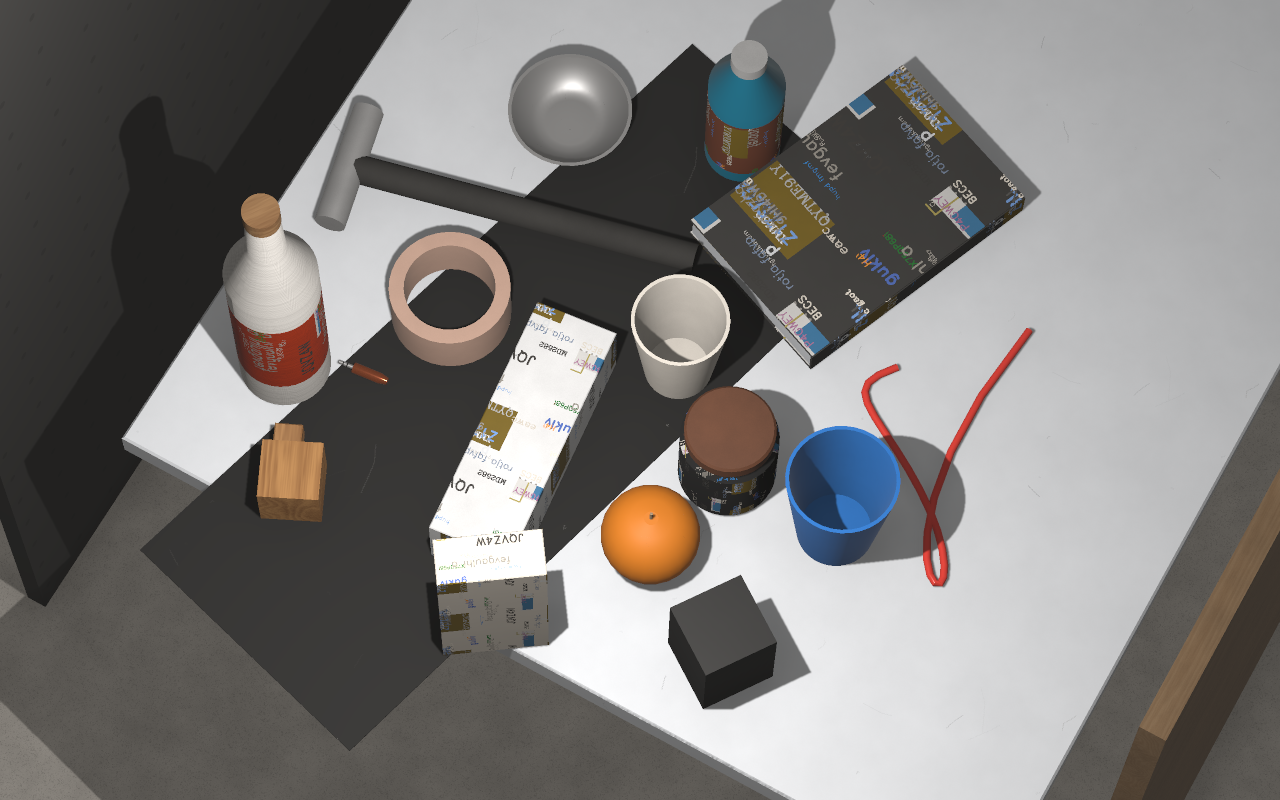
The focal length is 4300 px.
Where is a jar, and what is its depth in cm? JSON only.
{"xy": [728, 451], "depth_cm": 344.8}
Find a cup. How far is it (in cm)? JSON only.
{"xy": [679, 333], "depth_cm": 357.9}
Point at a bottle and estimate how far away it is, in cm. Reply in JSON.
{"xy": [276, 307], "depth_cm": 338.5}
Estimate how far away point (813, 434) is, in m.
3.44
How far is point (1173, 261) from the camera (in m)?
3.62
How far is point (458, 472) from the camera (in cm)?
347.2
